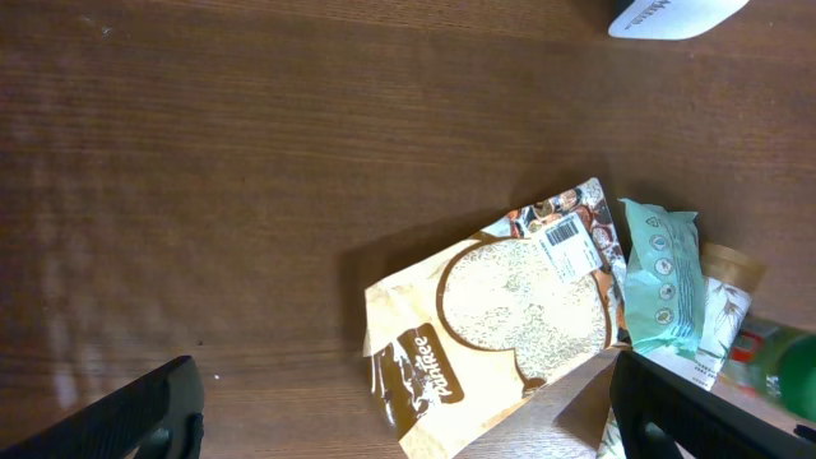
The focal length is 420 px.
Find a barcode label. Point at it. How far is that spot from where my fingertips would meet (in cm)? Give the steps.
Where the fingertips would meet: pixel (405, 377), depth ≈ 9.5 cm
Barcode label: pixel (565, 230), depth ≈ 33.2 cm
Forward = object depth − fingertip depth = 33.2 − 9.5 = 23.7 cm
Right of the fingertips ≈ 12.6 cm
Down from the fingertips ≈ -3.4 cm
Straight-line distance = √(forward² + right² + down²) = √(23.7² + 12.6² + (-3.4)²) = 27.1 cm
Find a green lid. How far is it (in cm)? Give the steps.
Position in the image: (794, 365)
Edge pixels: (797, 342), (797, 413)
Size in the image = 413 − 342 = 71 px
Real size ≈ 5.4 cm
Depth = focal length × real size / size in the image = 420 × 5.4 / 71 = 31.9 cm
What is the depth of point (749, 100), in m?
0.369
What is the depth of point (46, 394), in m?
0.295
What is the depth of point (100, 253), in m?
0.296
